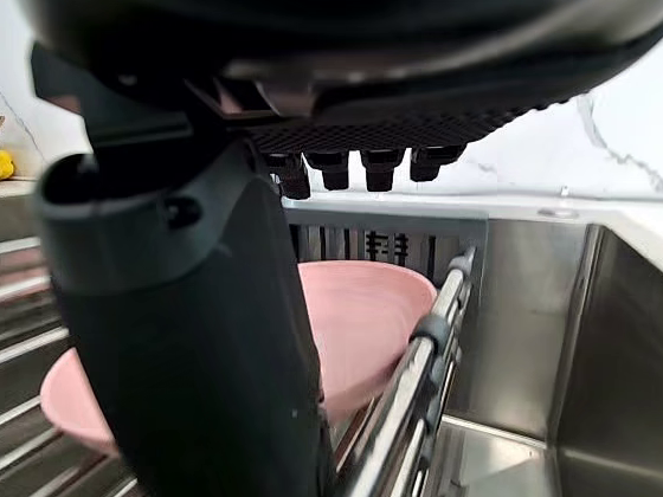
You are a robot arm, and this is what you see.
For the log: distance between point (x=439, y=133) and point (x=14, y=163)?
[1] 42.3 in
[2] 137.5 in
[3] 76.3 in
1
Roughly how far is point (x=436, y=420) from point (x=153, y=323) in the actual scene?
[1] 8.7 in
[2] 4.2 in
2
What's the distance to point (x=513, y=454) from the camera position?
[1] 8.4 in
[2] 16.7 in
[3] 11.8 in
3
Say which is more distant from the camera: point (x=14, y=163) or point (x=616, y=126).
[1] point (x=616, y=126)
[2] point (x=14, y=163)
2
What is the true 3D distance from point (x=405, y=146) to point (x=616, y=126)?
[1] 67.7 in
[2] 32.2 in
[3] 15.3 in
3
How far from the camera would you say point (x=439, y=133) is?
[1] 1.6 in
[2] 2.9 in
2
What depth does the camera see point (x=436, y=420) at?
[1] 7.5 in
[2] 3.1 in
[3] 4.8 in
3
